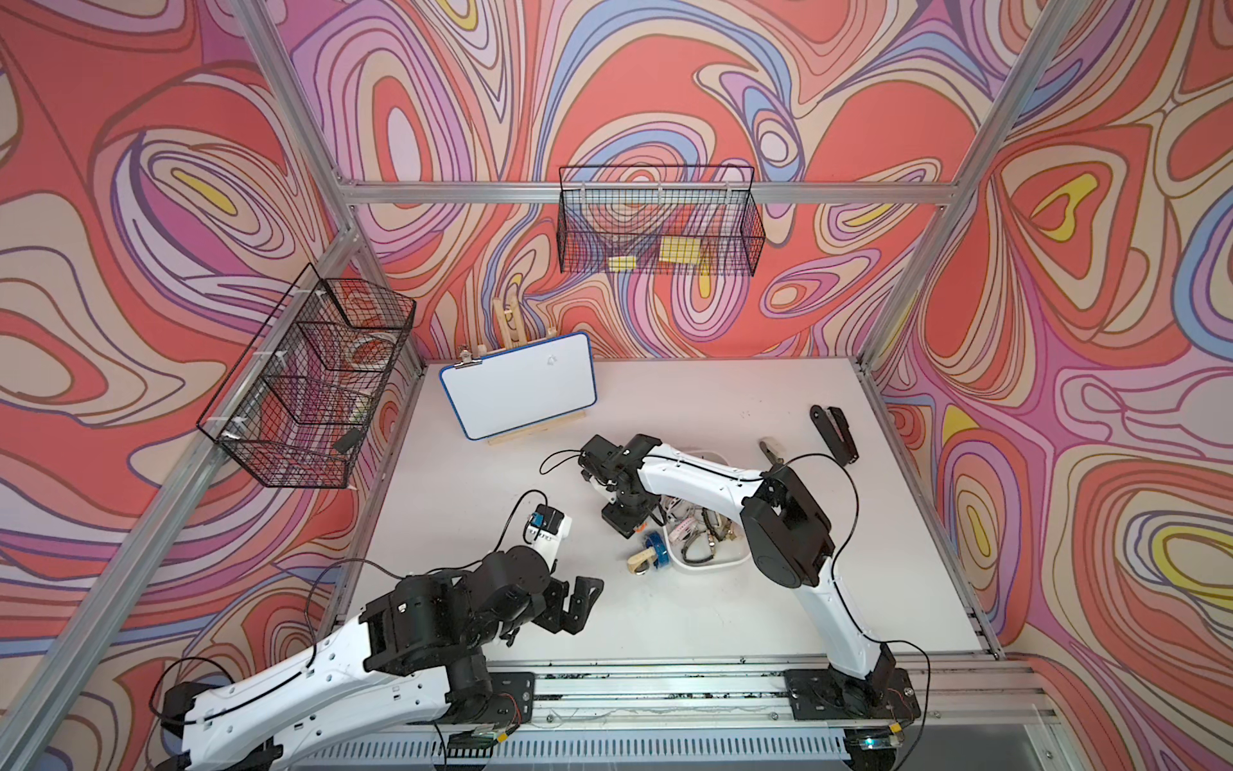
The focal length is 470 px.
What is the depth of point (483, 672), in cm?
67.1
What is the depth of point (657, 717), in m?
0.742
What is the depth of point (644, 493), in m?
0.702
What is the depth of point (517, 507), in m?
0.496
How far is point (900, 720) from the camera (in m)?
0.725
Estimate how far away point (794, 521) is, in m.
0.582
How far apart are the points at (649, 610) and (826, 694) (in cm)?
30.6
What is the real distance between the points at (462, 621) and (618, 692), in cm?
39.6
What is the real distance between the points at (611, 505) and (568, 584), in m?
0.272
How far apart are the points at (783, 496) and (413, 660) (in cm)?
45.1
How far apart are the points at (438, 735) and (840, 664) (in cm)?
55.1
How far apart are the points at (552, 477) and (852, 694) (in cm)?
57.9
